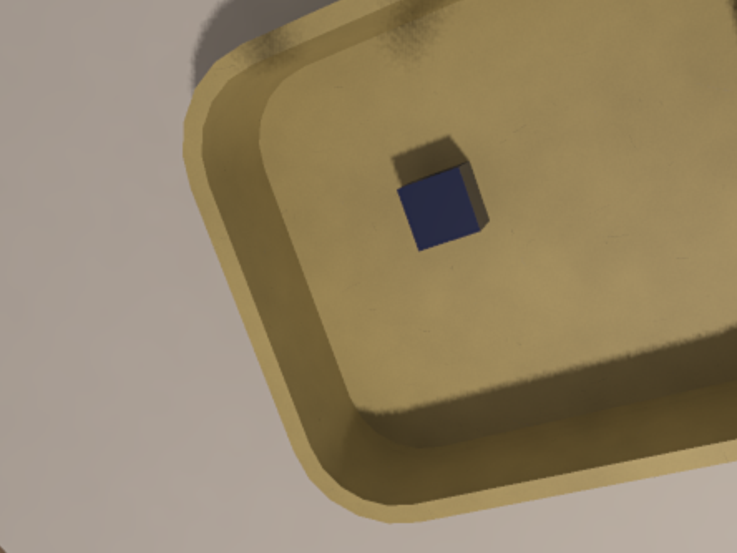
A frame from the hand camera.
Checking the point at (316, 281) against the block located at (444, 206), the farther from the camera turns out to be the point at (316, 281).
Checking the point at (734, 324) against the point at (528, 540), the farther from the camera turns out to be the point at (528, 540).
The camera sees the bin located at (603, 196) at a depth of 31 centimeters.
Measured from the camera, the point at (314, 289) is 35 centimeters away.
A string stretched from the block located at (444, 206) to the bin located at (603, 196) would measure 6 centimeters.
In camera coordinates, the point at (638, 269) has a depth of 31 centimeters.
